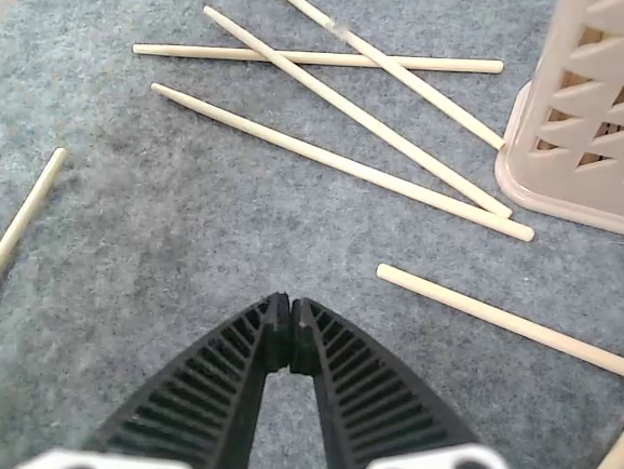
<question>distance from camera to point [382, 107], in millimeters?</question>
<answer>around 229 millimeters</answer>
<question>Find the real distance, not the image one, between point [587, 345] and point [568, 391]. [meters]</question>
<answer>around 0.017 meters</answer>
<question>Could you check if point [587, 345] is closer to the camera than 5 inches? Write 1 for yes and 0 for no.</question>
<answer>0</answer>
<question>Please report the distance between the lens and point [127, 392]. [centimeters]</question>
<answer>around 18.2 centimeters</answer>
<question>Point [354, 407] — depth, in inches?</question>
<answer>around 3.5 inches</answer>
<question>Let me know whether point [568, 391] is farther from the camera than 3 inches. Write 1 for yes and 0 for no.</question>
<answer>1</answer>
